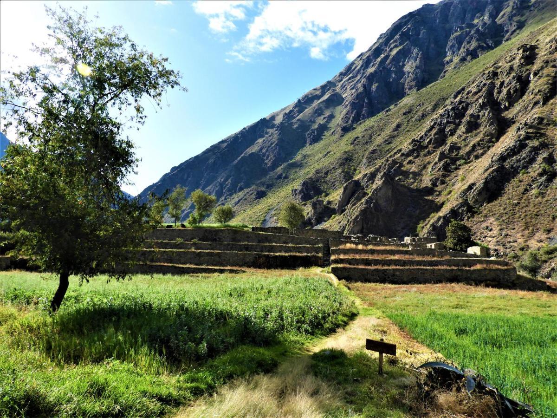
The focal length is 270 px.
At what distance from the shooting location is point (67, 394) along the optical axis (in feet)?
15.5

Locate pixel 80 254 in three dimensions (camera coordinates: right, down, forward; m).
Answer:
(-7.42, 1.70, 10.13)

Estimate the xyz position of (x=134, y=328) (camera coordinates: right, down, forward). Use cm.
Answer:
(-472, 391, 888)

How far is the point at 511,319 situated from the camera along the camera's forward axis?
1312cm

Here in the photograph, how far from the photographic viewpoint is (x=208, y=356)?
316 inches

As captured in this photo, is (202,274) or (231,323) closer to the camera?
(231,323)

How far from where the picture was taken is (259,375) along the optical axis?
688cm

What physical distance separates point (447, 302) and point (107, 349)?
19509 mm

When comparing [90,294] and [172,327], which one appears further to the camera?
[90,294]

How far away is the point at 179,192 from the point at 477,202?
81199 mm

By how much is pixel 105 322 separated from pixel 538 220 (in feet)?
275

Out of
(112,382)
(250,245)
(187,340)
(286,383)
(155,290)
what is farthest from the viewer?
(250,245)

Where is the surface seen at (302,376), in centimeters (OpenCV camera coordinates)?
(60, 420, 679)

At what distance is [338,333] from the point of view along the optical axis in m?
11.5

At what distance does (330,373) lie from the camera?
7.23 meters

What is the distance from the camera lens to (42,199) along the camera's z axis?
976 centimetres

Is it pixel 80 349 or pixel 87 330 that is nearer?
pixel 80 349

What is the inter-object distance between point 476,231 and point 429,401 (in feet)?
267

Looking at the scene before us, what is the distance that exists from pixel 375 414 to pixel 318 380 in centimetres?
158

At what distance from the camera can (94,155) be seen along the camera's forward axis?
11.9 meters

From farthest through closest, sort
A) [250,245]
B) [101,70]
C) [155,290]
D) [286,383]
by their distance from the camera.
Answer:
1. [250,245]
2. [155,290]
3. [101,70]
4. [286,383]

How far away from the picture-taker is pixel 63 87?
39.6 ft

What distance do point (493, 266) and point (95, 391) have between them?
35.4m
